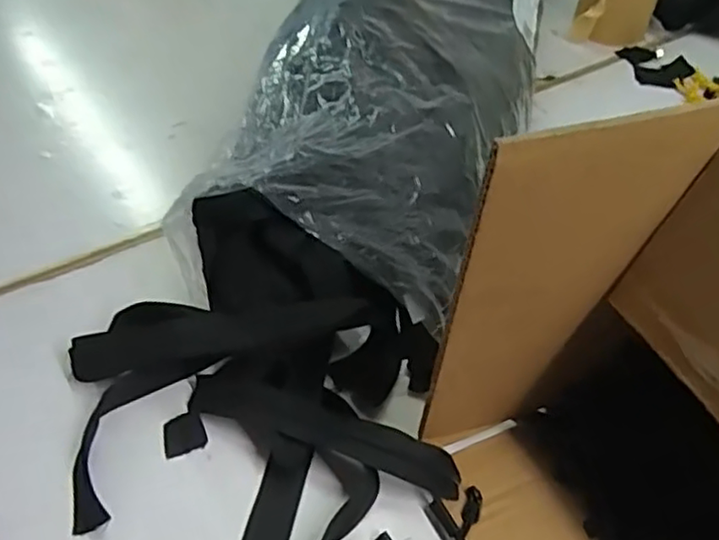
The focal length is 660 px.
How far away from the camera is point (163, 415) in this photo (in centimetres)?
43.4

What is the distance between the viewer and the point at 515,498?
0.396 m

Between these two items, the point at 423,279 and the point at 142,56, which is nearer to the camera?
the point at 423,279

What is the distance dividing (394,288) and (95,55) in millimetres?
734

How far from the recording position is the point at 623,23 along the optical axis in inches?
28.74

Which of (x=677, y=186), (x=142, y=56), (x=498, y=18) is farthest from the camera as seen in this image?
(x=142, y=56)

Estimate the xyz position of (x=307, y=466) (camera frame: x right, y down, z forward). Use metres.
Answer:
(-0.031, 0.121, 0.407)

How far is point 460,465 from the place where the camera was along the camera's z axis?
41.0 centimetres

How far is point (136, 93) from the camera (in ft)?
3.276

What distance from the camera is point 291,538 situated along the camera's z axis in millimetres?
381

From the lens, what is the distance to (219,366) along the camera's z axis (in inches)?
17.50

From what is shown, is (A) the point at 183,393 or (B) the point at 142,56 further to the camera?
(B) the point at 142,56

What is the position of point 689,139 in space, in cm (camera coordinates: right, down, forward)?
(13.3, -5.2, 26.2)

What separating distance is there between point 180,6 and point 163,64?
115 mm

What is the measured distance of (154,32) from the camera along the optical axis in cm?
89.6

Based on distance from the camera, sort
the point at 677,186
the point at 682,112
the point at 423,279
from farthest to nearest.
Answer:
the point at 423,279, the point at 677,186, the point at 682,112

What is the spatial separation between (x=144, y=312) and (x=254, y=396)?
9.4 centimetres

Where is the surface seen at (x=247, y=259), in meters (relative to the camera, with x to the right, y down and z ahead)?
(-0.074, -0.007, 0.447)

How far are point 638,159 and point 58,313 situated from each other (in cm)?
40.4

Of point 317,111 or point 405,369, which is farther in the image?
point 405,369

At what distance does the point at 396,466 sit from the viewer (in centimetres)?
38.5

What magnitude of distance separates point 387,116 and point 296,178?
0.097m

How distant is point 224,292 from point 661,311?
271mm
